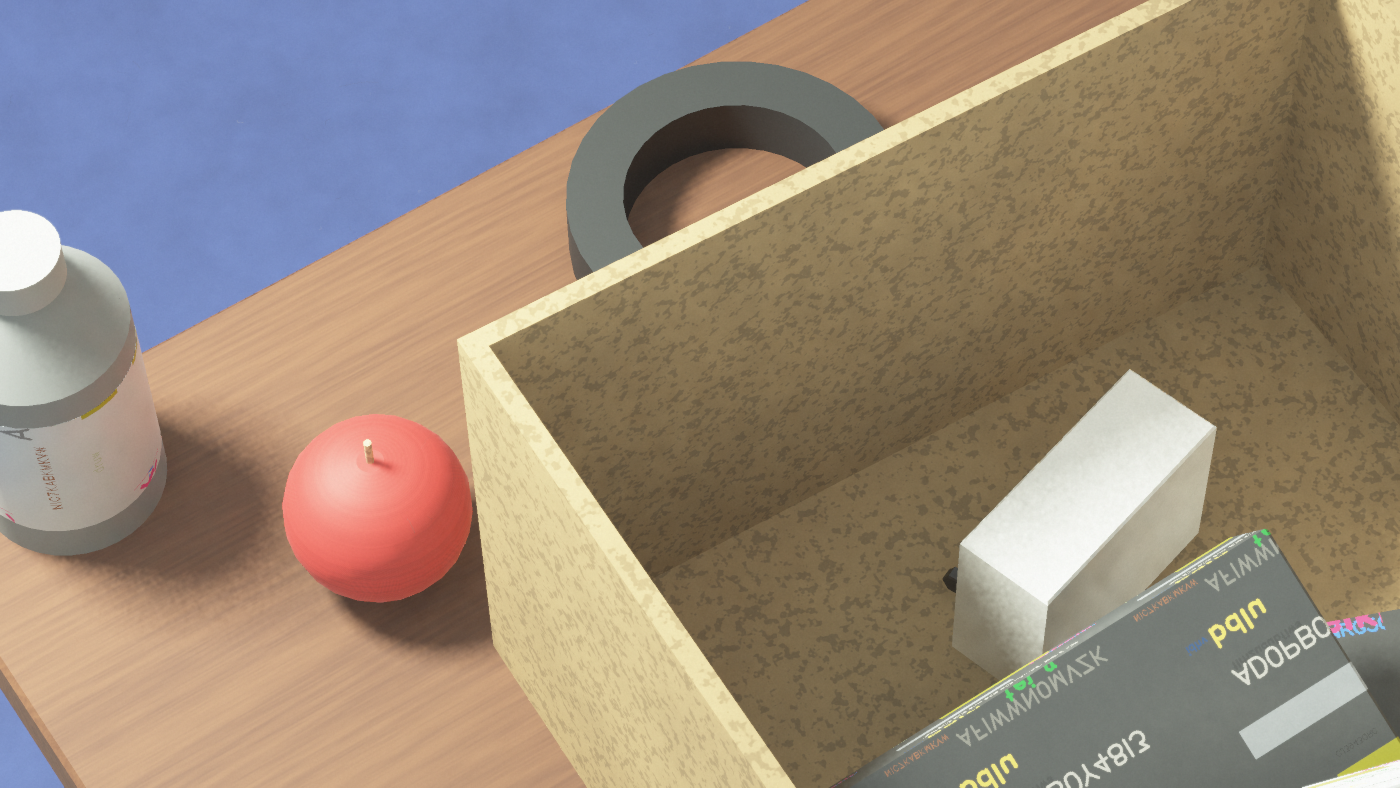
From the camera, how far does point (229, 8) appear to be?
2538 mm

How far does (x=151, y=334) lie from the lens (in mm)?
2390

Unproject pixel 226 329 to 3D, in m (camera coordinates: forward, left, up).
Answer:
(1.282, 0.159, 0.022)

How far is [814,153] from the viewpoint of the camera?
1.306 meters

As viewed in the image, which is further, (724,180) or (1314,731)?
(724,180)

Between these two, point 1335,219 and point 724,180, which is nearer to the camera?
point 1335,219

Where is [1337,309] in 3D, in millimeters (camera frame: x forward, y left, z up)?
(1252, -209, 28)

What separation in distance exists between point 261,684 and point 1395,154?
0.390 m

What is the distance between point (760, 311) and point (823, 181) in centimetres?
5.3

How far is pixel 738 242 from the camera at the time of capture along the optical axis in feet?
3.609

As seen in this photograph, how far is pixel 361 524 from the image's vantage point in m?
1.180

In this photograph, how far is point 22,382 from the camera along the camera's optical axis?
3.801 feet

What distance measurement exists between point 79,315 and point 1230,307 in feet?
1.261

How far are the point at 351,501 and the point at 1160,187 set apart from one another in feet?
0.899

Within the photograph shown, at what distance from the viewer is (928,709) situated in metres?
1.193

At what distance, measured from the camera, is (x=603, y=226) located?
1.274 metres

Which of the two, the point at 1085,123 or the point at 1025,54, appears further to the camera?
the point at 1025,54
